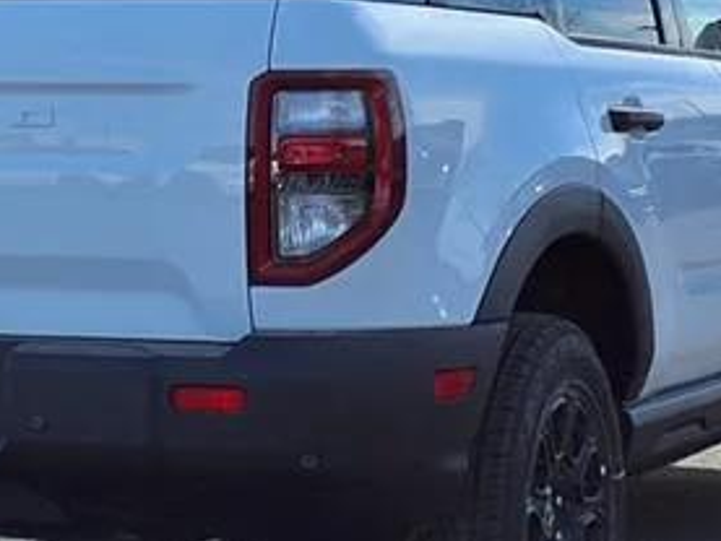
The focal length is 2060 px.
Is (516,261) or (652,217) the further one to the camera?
(652,217)

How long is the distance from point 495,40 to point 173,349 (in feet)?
3.13

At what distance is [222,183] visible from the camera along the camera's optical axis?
3.64m

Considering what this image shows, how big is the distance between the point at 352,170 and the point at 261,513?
658mm

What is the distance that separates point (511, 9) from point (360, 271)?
3.09 ft

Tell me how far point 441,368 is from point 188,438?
48 centimetres

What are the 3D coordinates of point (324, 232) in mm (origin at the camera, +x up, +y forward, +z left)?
(67, 3646, 64)

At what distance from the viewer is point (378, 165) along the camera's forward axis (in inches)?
143

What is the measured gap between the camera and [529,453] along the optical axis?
4.06 m

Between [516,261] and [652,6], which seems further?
[652,6]

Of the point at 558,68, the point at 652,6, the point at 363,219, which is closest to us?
the point at 363,219

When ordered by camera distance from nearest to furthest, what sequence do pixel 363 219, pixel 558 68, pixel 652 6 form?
pixel 363 219
pixel 558 68
pixel 652 6

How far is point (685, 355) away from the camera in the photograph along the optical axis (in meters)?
5.01

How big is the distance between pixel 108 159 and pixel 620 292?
1392 mm

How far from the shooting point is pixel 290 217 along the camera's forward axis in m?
3.64

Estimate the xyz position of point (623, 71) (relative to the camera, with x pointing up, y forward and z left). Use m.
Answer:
(0.45, 4.68, -0.59)

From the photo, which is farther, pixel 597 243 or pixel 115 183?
pixel 597 243

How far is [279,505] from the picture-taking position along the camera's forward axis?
3754 mm

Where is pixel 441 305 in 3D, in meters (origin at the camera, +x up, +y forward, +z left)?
(-0.06, 3.78, -0.15)

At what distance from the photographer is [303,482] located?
3696mm

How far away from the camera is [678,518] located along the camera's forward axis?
20.9ft

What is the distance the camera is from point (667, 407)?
193 inches

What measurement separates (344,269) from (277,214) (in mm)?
153
